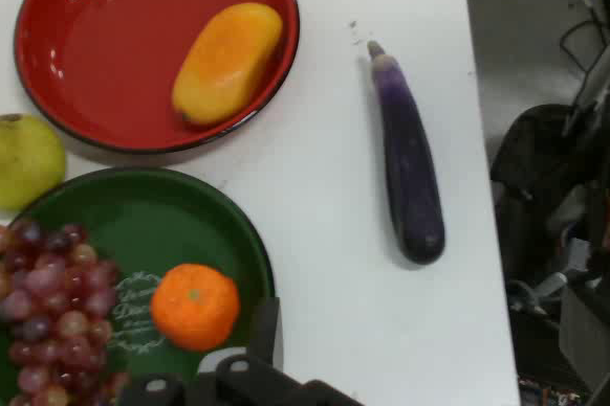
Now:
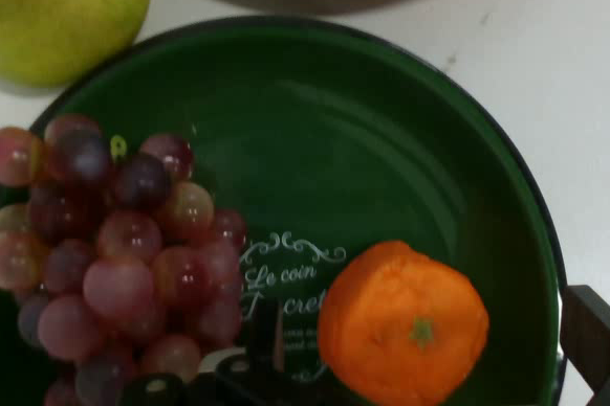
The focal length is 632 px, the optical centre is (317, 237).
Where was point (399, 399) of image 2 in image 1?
[184, 330]
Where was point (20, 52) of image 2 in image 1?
[2, 193]
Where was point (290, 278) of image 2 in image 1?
[143, 294]
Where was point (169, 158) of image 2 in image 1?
[73, 234]
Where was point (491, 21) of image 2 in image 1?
[241, 161]
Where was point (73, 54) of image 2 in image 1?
[28, 191]
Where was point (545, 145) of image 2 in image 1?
[272, 216]
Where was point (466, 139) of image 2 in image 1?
[223, 212]
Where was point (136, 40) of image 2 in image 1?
[60, 183]
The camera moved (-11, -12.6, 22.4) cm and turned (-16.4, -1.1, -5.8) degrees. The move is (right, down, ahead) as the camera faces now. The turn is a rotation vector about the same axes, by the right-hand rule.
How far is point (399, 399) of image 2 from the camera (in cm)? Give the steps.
Match in image 1: (184, 330)
Lens distortion: small
Corrected for the turn = (184, 330) rotated by (16.4, 1.1, 5.8) degrees = (197, 135)
Disparity in y = 135 − 399 = -264 px
Pixels from centre = 135 − 237 = -102 px
Depth = (focal length × move down − pixels from centre × move ahead) / disparity = (632 × (-12.6) − (-102) × 22.4) / (-264) = (-7963.2 − (-2284.8)) / (-264) = -5678.4 / (-264) = 21.5 cm
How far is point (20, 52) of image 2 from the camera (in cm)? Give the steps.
Match in image 1: (2, 193)
Lens distortion: small
Corrected for the turn = (2, 193) rotated by (16.4, 1.1, 5.8) degrees = (11, -30)
Disparity in y = -30 − 52 = -82 px
Pixels from centre = -30 − 237 = -267 px
Depth = (focal length × move down − pixels from centre × move ahead) / disparity = (632 × (-12.6) − (-267) × 22.4) / (-82) = (-7963.2 − (-5980.8)) / (-82) = -1982.4 / (-82) = 24.2 cm
